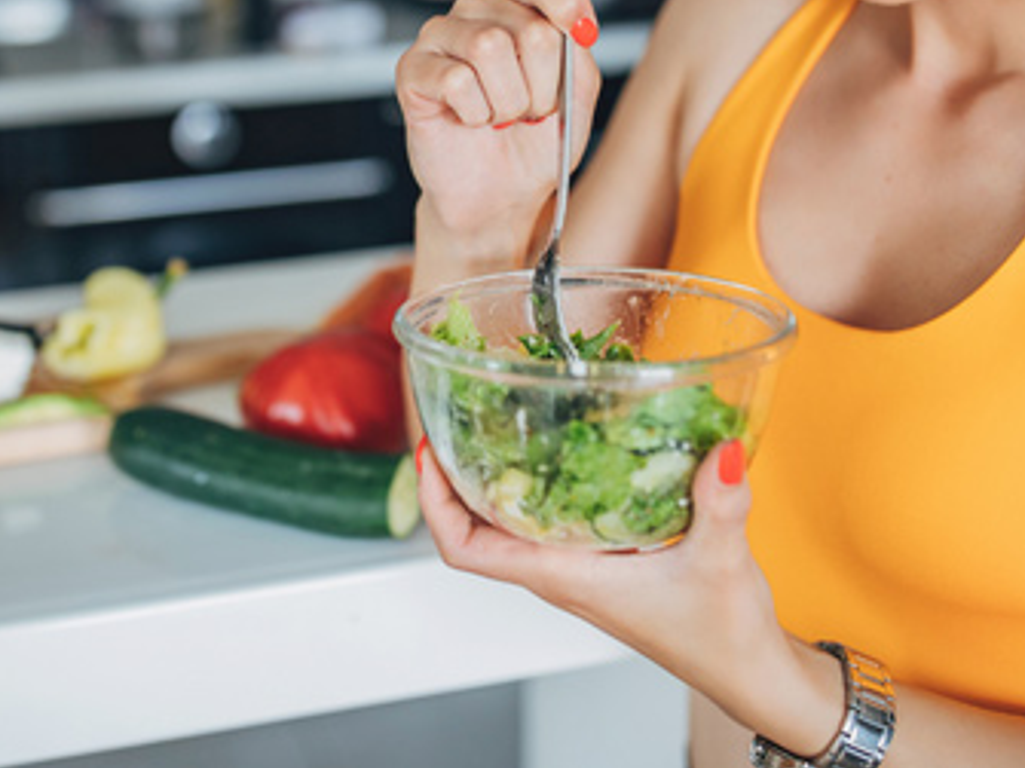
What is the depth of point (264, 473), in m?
1.228
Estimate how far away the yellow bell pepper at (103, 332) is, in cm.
144.7
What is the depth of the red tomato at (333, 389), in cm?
132.2
